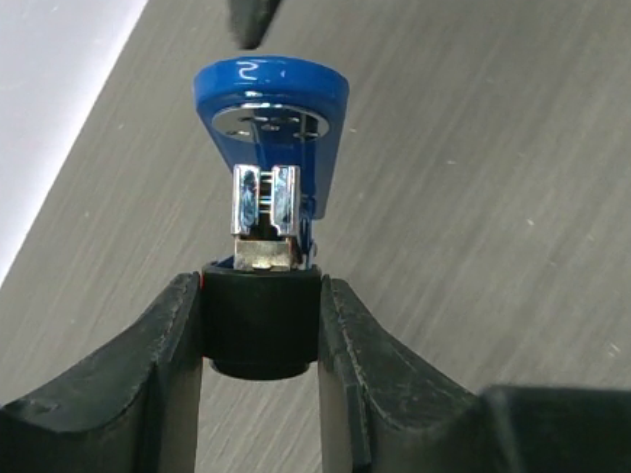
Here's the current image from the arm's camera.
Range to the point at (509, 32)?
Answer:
Roughly 12 in.
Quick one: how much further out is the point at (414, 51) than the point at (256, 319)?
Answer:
Around 8 in deeper.
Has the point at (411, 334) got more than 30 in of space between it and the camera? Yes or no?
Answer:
No
